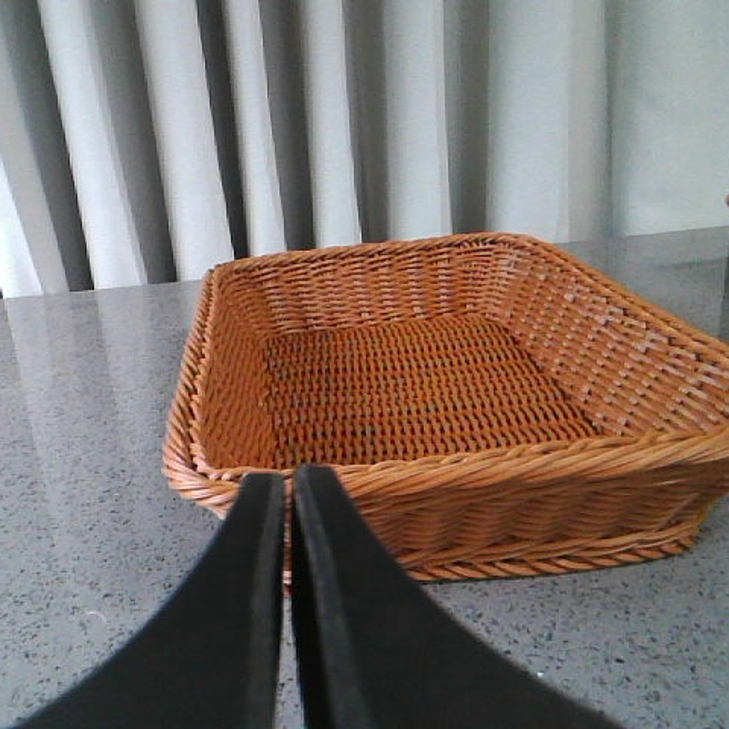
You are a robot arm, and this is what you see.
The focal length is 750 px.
How close are the fingertips to the empty brown basket at (665, 441), distance-wise?
Answer: Close to 0.184 metres.
